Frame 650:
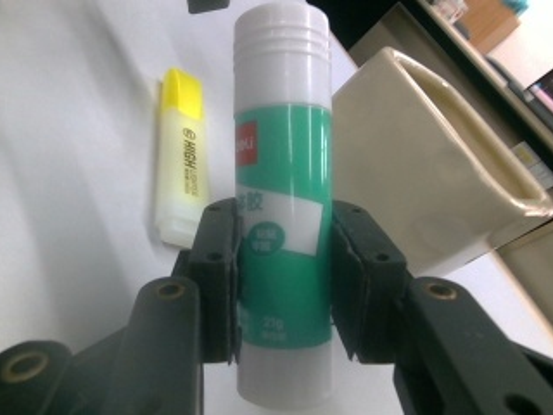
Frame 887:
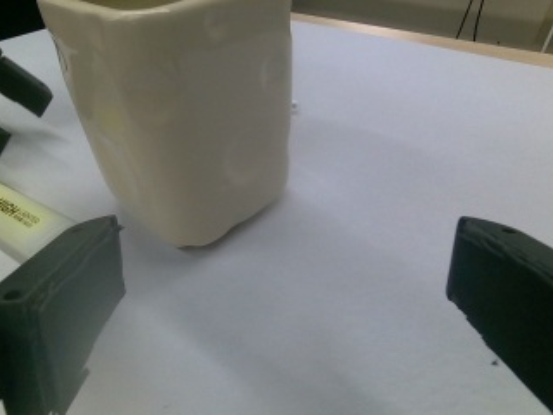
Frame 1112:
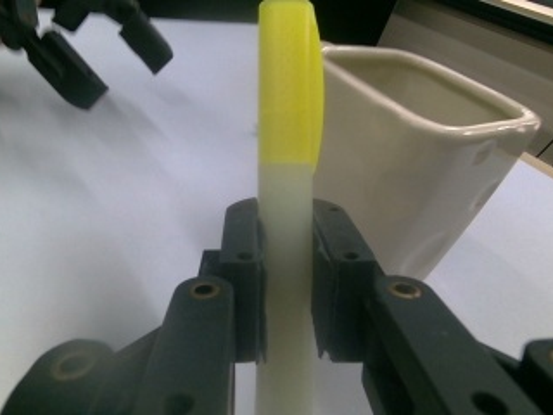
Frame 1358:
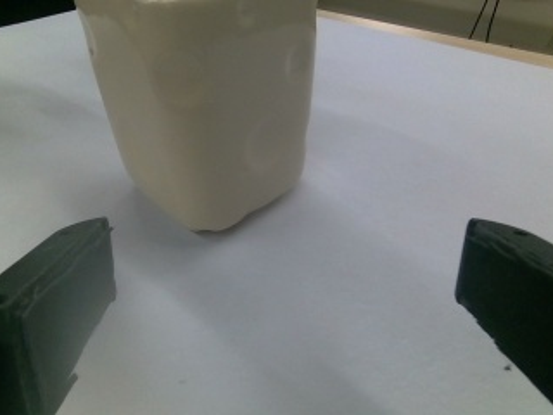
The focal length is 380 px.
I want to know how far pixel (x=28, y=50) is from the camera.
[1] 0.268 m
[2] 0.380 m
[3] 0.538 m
2
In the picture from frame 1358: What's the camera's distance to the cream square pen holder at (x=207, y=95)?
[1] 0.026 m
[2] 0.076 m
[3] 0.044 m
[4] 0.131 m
4
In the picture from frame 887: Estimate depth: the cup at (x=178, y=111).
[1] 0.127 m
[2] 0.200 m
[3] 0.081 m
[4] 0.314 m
1
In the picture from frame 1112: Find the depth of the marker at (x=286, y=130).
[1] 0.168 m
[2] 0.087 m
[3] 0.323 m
2
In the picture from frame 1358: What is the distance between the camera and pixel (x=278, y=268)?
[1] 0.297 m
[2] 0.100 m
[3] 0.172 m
3
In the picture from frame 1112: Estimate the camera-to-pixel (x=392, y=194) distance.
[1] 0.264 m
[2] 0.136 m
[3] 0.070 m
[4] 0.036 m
2
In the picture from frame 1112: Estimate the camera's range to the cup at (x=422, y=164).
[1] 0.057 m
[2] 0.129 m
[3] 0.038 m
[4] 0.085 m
2
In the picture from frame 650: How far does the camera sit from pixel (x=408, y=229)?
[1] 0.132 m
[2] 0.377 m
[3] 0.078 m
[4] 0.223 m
1
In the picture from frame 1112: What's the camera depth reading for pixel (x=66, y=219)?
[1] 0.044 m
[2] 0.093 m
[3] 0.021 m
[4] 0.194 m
4
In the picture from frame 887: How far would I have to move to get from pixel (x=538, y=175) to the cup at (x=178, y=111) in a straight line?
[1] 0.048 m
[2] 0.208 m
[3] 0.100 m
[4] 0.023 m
2
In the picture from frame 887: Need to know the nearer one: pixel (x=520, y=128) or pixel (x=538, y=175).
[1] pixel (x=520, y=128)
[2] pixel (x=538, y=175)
2
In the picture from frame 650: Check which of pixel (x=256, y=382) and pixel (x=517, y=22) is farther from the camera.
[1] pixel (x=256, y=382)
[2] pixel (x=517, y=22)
2
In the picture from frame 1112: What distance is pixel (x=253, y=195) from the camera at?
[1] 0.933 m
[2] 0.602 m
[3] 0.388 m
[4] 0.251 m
4
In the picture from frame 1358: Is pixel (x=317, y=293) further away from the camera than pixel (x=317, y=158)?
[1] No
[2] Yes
1
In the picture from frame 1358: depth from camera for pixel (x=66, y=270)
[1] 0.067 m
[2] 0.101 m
1
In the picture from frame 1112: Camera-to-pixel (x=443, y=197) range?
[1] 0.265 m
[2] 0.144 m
2
